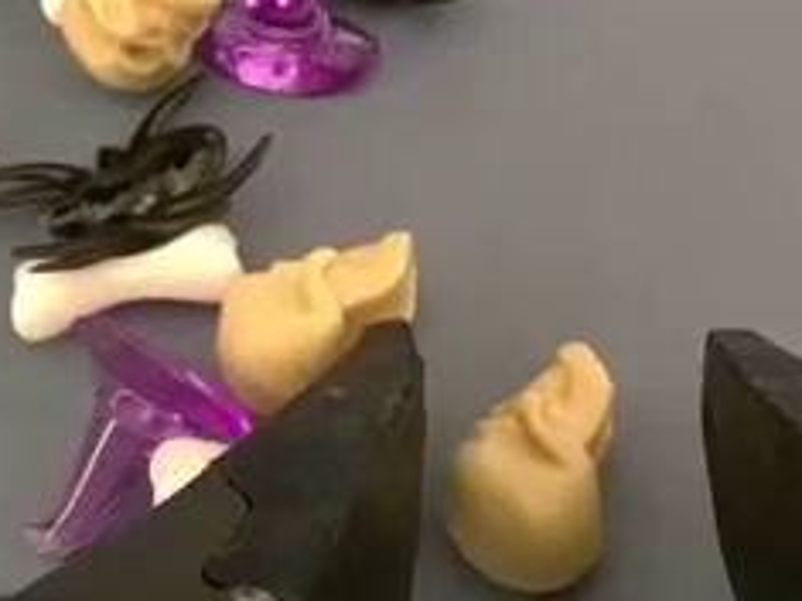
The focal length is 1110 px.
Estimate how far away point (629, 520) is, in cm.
11.1
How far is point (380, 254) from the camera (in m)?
0.12
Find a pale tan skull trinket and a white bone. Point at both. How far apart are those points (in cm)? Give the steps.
Pale tan skull trinket: at (537, 449), depth ≈ 10.7 cm
White bone: at (189, 268), depth ≈ 12.0 cm
Offset in the image plane ≈ 4.0 cm
Depth offset = 12.0 − 10.7 = 1.3 cm
Distance = √(offset in the image plane² + depth offset²) = √(4.0² + 1.3²) = 4.2 cm
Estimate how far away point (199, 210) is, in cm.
12.7
